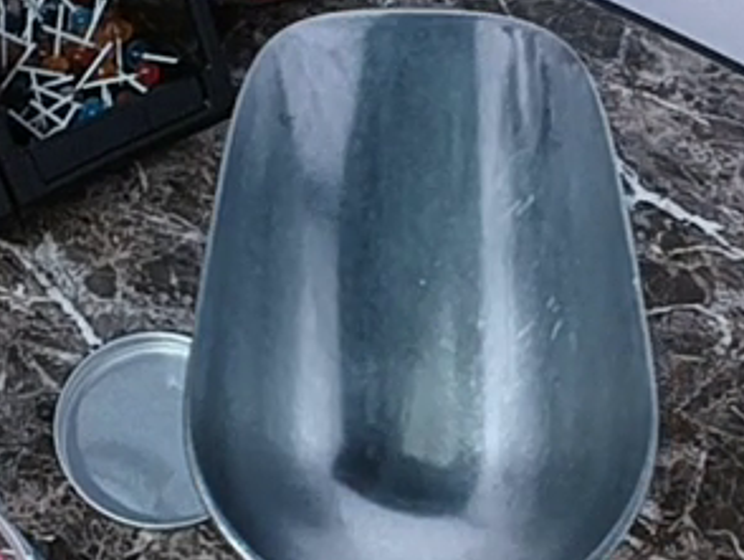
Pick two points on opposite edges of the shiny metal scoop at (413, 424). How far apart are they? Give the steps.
Real size ≈ 5.7 cm
Edges: (188, 424), (656, 424)
Size in the image = 656 - 188 = 468 px
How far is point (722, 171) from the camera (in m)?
0.505
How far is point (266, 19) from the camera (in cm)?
49.4
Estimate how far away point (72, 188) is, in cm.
37.4
